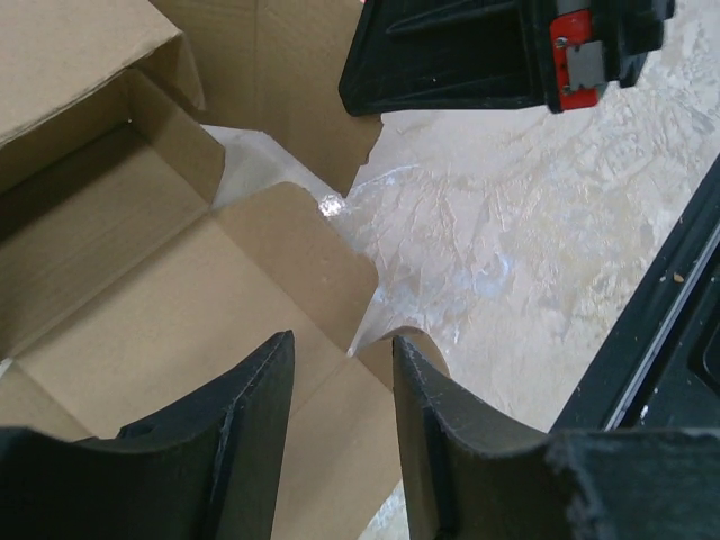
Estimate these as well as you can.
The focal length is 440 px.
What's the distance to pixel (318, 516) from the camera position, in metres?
0.201 m
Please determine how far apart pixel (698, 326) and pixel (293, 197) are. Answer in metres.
0.272 m
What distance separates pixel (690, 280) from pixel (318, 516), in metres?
0.286 m
